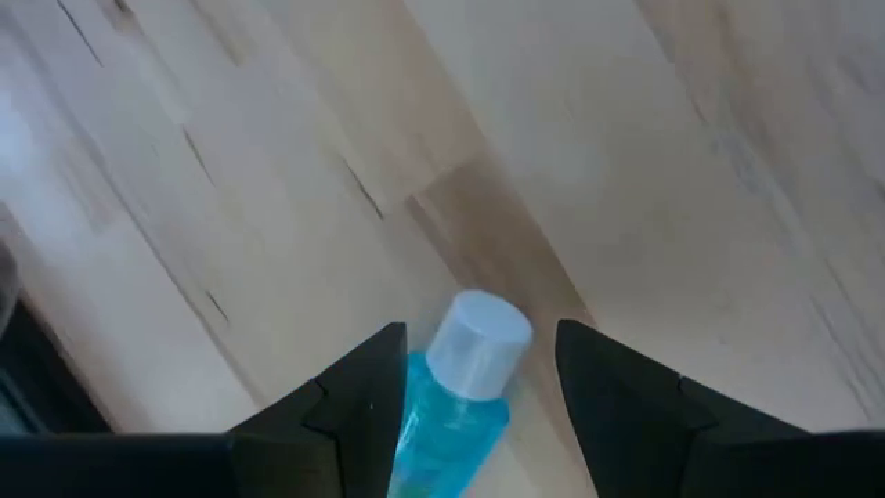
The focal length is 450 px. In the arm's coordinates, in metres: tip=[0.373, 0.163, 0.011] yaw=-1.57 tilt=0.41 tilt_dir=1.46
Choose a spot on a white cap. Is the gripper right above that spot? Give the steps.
White cap: pixel (477, 339)
Going straight down, the gripper lands at: (490, 326)
Error right in the image ~ -0.002 m
Error up in the image ~ -0.003 m
Image right, in the arm's axes = (cos(yaw), sin(yaw)) = (cos(-1.57), sin(-1.57)) = (0.001, -1.000)
Image up, in the arm's axes = (-sin(yaw), cos(yaw)) = (1.000, 0.001)
Move = error right * image right + error up * image up = -0.002 * (0.001, -1.000) + (-0.003) * (1.000, 0.001) = (-0.003, 0.002) m
Target = tip + move = (0.373, 0.163) + (-0.003, 0.002) = (0.370, 0.165) m
Distance to move = sqrt((-0.003)**2 + 0.002**2) = 0.004 m
Lined up (within 0.02 m)? 0.004 < 0.02, so yes
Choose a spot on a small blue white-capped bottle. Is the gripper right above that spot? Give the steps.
Small blue white-capped bottle: pixel (459, 374)
Going straight down, the gripper lands at: (490, 326)
Error right in the image ~ -0.006 m
Error up in the image ~ -0.013 m
Image right, in the arm's axes = (cos(yaw), sin(yaw)) = (cos(-1.57), sin(-1.57)) = (0.001, -1.000)
Image up, in the arm's axes = (-sin(yaw), cos(yaw)) = (1.000, 0.001)
Move = error right * image right + error up * image up = -0.006 * (0.001, -1.000) + (-0.013) * (1.000, 0.001) = (-0.013, 0.006) m
Target = tip + move = (0.373, 0.163) + (-0.013, 0.006) = (0.360, 0.169) m
Distance to move = sqrt((-0.013)**2 + 0.006**2) = 0.014 m
Lined up (within 0.02 m)? 0.014 < 0.02, so yes
